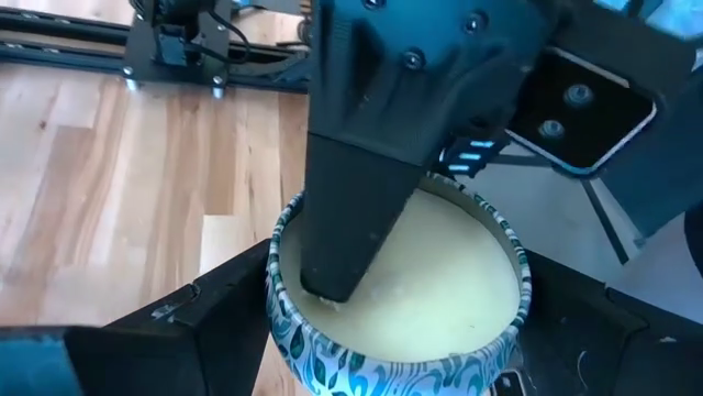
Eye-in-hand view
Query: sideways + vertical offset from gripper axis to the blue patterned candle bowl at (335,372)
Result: left: 1.4 cm, down: 0.5 cm
